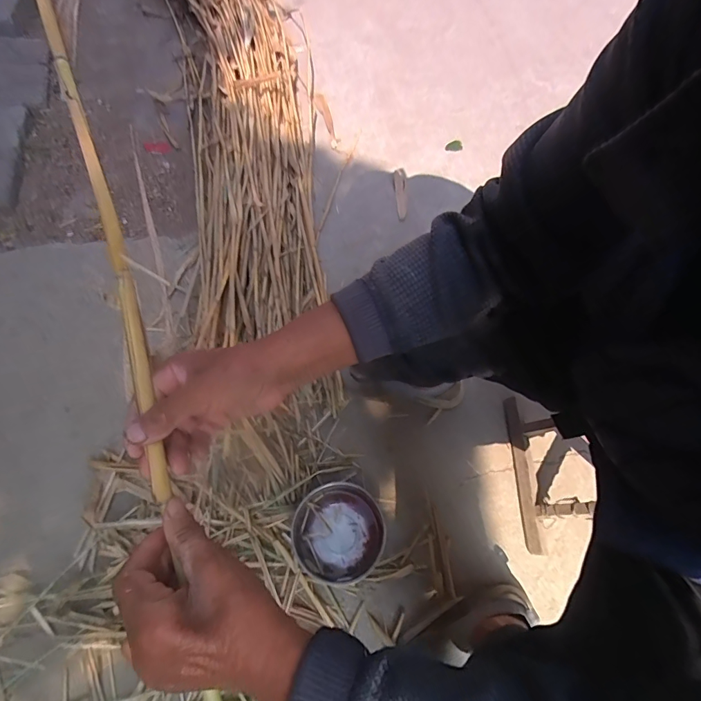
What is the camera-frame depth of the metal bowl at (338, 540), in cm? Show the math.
Opposite edges: (340, 481), (340, 586)
Actual size across the line of sight: about 19.1 cm
Apparent size = 586 - 481 = 105 px
Focal length: about 400 px
Distance = focal length * actual size / apparent size = 400 * 19.1 / 105 = 72.8 cm
